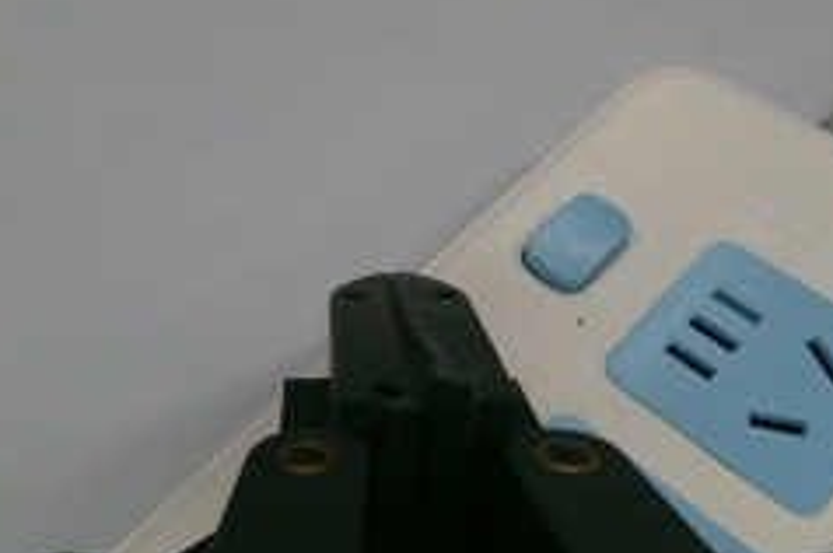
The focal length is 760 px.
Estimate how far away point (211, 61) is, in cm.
19.2
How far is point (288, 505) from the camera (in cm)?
6.6
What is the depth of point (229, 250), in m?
0.164
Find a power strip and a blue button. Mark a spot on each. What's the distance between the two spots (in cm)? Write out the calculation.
Power strip: pixel (743, 295), depth ~ 11.6 cm
Blue button: pixel (579, 239), depth ~ 12.0 cm
Gap in the image plane ~ 2.6 cm
Depth gap = 12.0 - 11.6 = 0.4 cm
Distance = sqrt(gap in the image plane**2 + depth gap**2) = sqrt(2.6**2 + 0.4**2) = 2.6 cm
